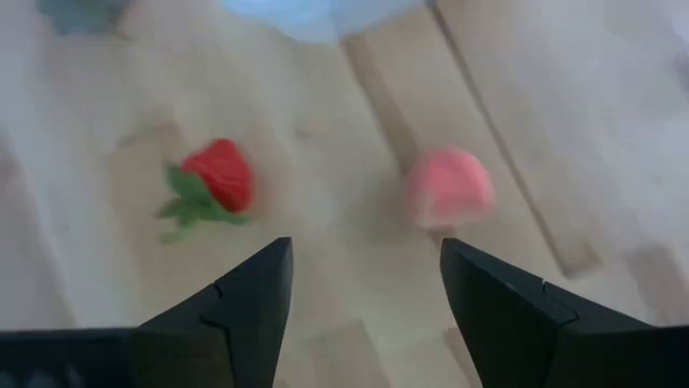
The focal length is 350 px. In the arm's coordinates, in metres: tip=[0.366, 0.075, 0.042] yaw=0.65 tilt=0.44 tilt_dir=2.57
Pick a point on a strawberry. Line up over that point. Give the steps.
Strawberry: at (216, 175)
Where the gripper would land: (384, 241)
Offset right in the picture ≈ -0.067 m
Offset up in the picture ≈ 0.028 m
Picture right, in the arm's axes = (cos(yaw), sin(yaw)) = (cos(0.65), sin(0.65)) = (0.796, 0.605)
Picture up, in the arm's axes = (-sin(yaw), cos(yaw)) = (-0.605, 0.796)
Move = offset right · picture right + offset up · picture up = -0.067 · (0.796, 0.605) + 0.028 · (-0.605, 0.796) = (-0.070, -0.018) m
New position = tip + move = (0.366, 0.075) + (-0.070, -0.018) = (0.296, 0.057) m
Distance to move = √((-0.070)² + (-0.018)²) = 0.072 m
Lined up before moving (within 0.02 m)? 0.072 ≥ 0.02, so no
